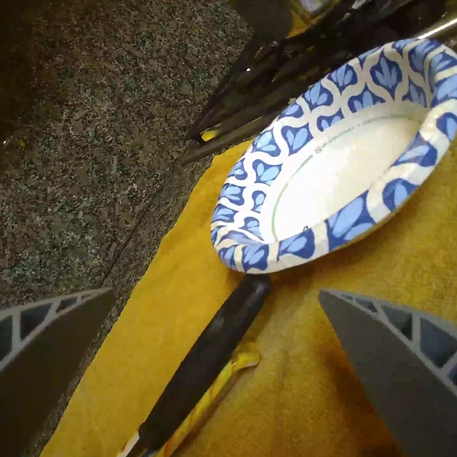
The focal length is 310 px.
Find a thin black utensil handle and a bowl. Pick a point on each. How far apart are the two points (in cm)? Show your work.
Thin black utensil handle: at (208, 356), depth: about 16.5 cm
Bowl: at (355, 145), depth: about 22.2 cm
Gap in the image plane: about 16.4 cm
Depth gap = 22.2 - 16.5 = 5.7 cm
Distance = sqrt(gap in the image plane^2 + depth gap^2) = sqrt(16.4^2 + 5.7^2) = 17.4 cm
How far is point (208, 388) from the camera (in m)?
0.17
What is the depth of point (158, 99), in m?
0.67
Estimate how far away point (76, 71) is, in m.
0.58
